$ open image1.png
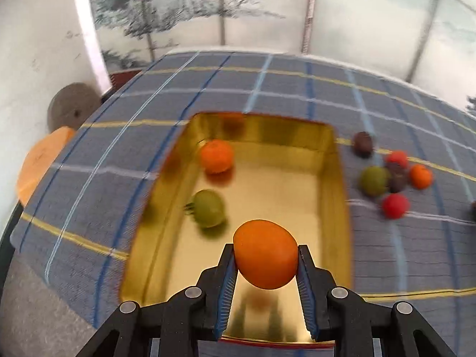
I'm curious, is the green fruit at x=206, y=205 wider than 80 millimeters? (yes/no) no
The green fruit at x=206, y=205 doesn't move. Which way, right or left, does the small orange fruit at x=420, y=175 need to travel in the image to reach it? left
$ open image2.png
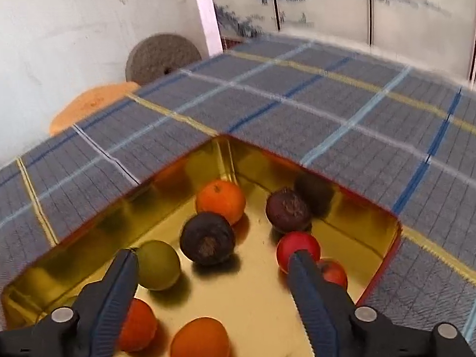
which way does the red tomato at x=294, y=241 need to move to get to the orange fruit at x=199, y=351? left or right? left
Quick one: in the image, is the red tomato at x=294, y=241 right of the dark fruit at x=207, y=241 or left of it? right
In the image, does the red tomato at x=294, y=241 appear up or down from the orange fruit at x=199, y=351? up
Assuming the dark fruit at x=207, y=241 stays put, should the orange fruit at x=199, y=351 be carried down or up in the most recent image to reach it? up
